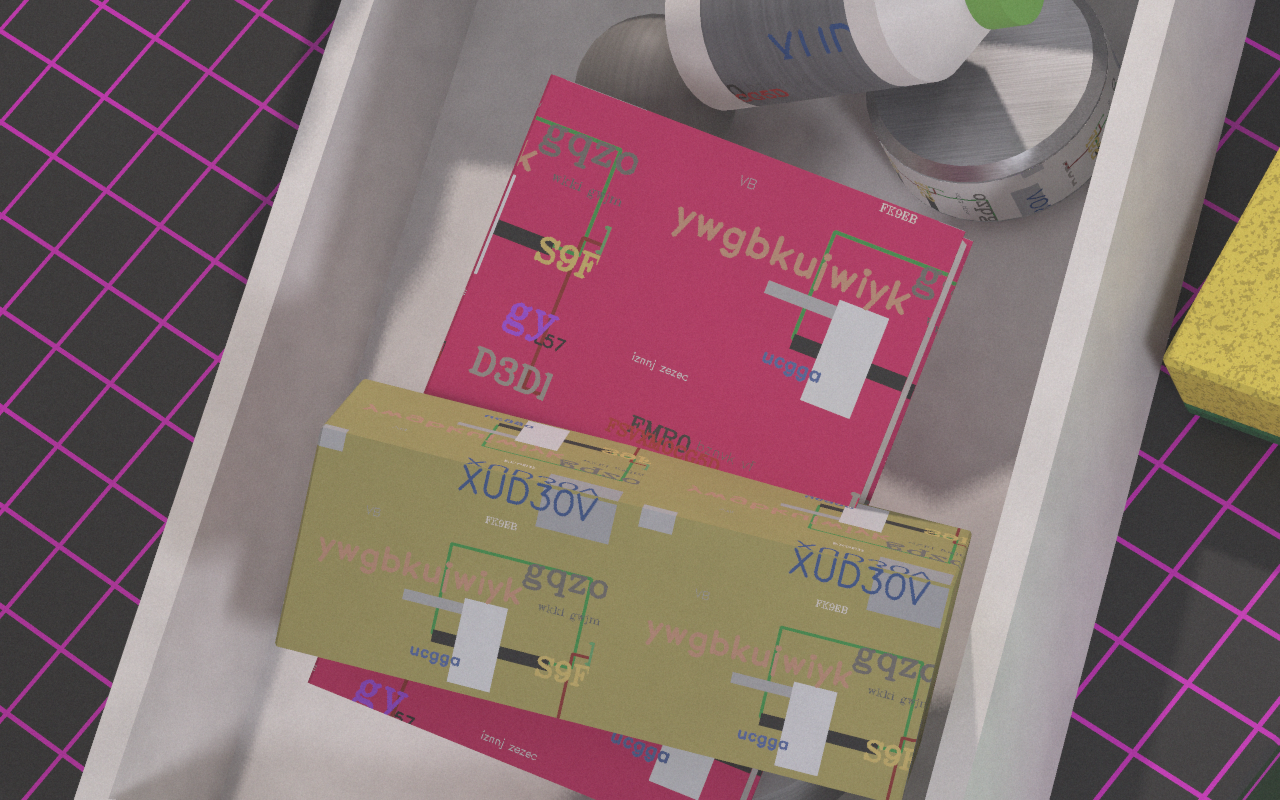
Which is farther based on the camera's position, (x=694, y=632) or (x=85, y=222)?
(x=85, y=222)

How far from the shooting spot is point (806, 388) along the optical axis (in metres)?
1.816

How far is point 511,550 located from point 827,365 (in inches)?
4.99

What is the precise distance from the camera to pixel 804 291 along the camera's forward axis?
1819mm

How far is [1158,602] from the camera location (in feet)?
6.066

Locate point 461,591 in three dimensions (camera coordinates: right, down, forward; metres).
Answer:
(-0.056, 0.060, 1.769)

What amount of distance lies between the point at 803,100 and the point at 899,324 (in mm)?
192

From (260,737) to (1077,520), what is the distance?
0.298 m

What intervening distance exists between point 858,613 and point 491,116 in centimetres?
34.1

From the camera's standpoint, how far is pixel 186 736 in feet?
6.217

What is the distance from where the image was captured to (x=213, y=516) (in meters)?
1.898

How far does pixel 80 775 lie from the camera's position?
1947 mm

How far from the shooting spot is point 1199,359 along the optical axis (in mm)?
1846

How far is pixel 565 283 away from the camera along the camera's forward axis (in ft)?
6.011

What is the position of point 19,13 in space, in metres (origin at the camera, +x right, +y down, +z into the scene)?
(-0.232, -0.144, 2.118)

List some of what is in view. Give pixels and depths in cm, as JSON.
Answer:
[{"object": "can", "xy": [1005, 119], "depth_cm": 191.2}]

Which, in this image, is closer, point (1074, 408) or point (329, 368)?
point (1074, 408)

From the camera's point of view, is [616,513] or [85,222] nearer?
[616,513]
